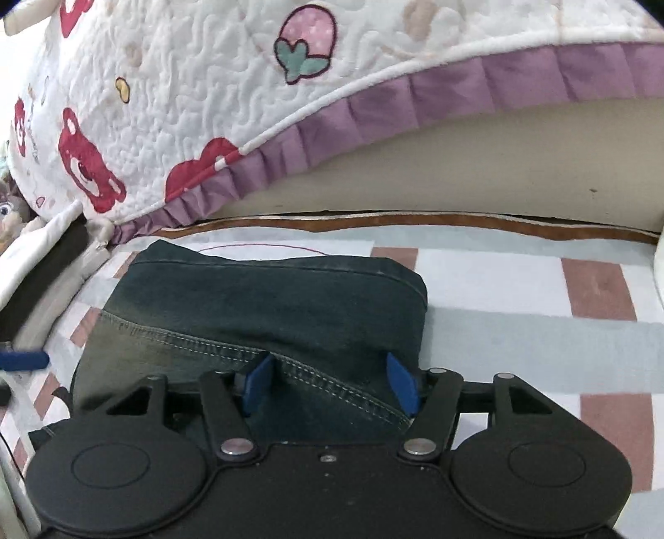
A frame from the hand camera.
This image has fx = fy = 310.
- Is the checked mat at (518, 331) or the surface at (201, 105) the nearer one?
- The checked mat at (518, 331).
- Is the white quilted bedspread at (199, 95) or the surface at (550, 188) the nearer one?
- The surface at (550, 188).
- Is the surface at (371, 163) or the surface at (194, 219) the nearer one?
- The surface at (371, 163).
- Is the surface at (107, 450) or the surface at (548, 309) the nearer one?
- The surface at (107, 450).
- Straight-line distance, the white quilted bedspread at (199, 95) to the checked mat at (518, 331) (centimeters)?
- 36.6 centimetres.
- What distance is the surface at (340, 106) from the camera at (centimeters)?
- 22.7 centimetres.
